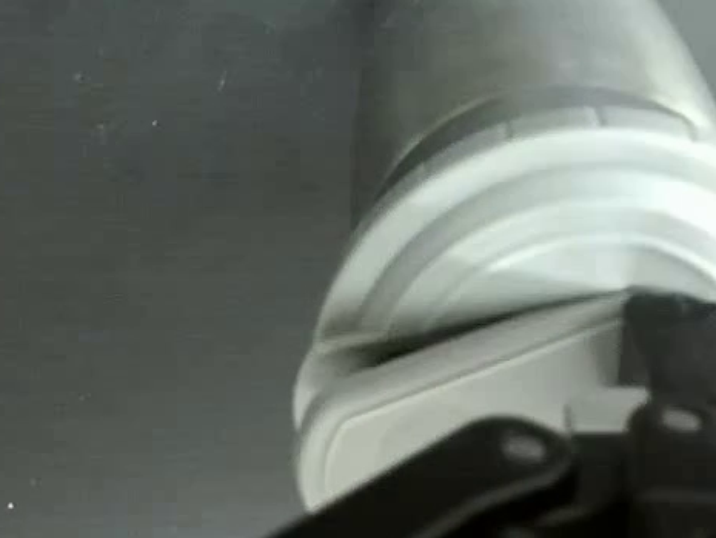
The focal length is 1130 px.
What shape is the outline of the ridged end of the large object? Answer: Round, with curved rings
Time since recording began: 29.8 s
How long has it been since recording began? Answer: It has been 29.8 seconds since recording began.
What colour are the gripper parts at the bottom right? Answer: Black
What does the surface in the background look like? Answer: It is a plain, dark grey surface with a few small bright specks.
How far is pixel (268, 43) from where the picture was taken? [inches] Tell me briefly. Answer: About 15.7 inches.
